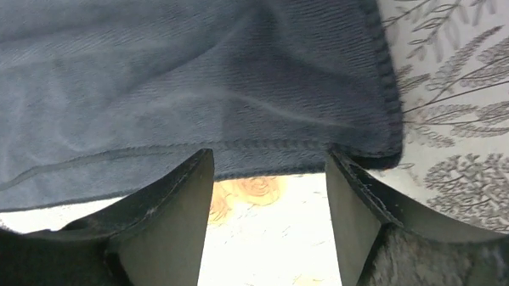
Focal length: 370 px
**Give me the range from the camera to the grey cloth at (161, 31). Use a full sentence.**
The depth of the grey cloth at (161, 31) is 0.164m.

**sideways offset the grey cloth at (161, 31) vs gripper
Use a full sentence.**
Seen from the wrist camera, the grey cloth at (161, 31) is offset from the fingertips by 0.049m to the left.

